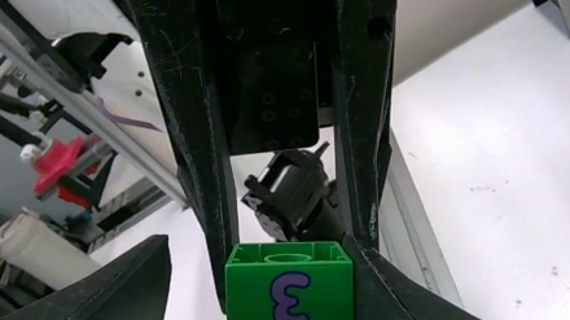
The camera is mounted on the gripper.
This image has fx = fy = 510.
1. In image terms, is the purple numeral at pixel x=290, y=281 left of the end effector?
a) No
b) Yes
a) No
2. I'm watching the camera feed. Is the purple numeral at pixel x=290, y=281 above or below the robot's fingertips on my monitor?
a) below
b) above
a) below
